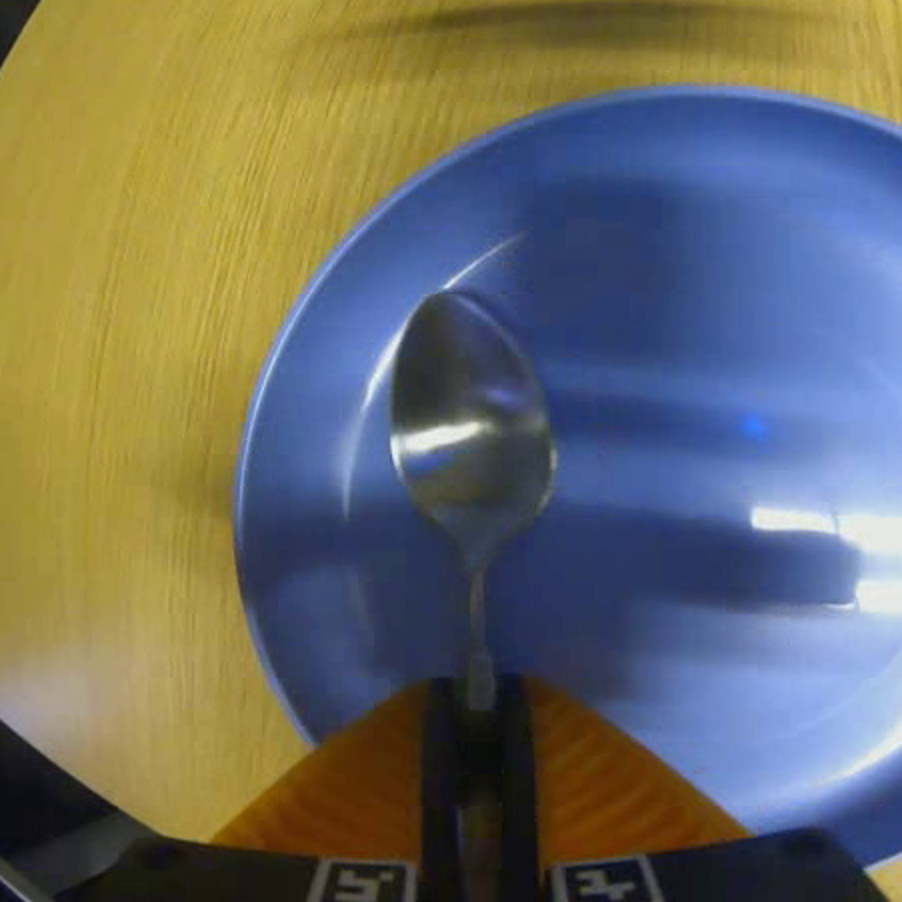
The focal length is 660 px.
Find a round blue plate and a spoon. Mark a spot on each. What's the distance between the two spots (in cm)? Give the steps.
Round blue plate: at (821, 579), depth ~ 13.2 cm
Spoon: at (475, 453), depth ~ 14.7 cm
Difference across the image ~ 8.5 cm
Depth difference = 14.7 - 13.2 = 1.5 cm
Straight-line distance = sqrt(difference across the image**2 + depth difference**2) = sqrt(8.5**2 + 1.5**2) = 8.6 cm
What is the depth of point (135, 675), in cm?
21.1
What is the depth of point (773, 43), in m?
0.138
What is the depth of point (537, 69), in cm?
15.9
